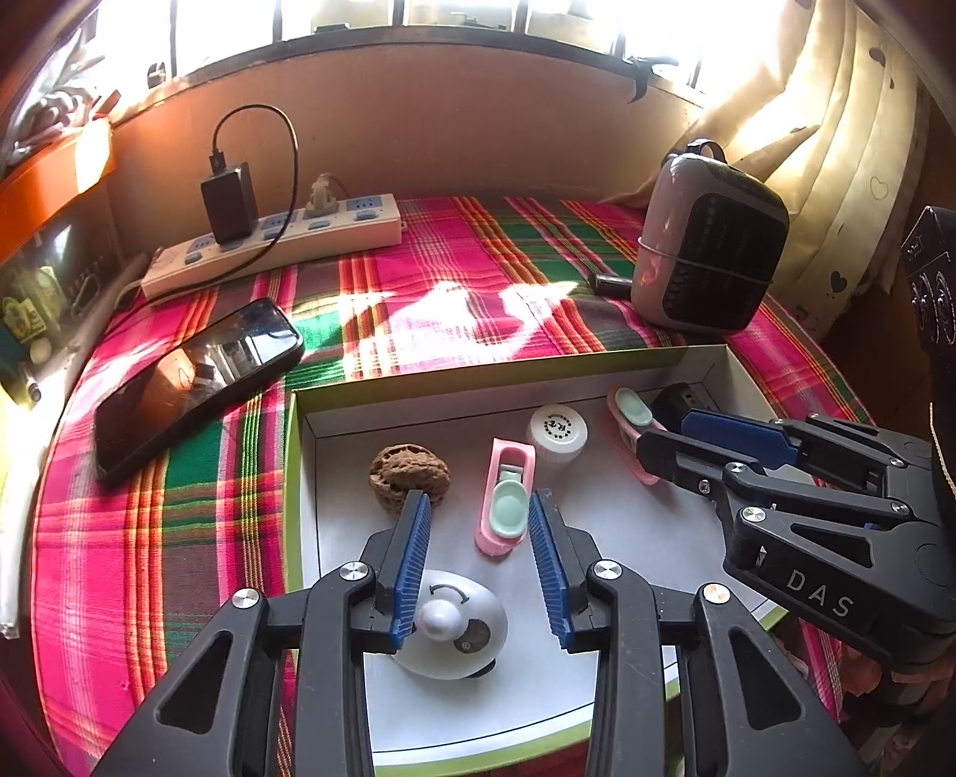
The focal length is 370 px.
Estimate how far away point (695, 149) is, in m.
0.188
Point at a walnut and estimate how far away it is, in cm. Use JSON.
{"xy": [400, 470], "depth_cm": 13.1}
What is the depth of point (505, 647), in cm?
11.7
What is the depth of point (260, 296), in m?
0.243
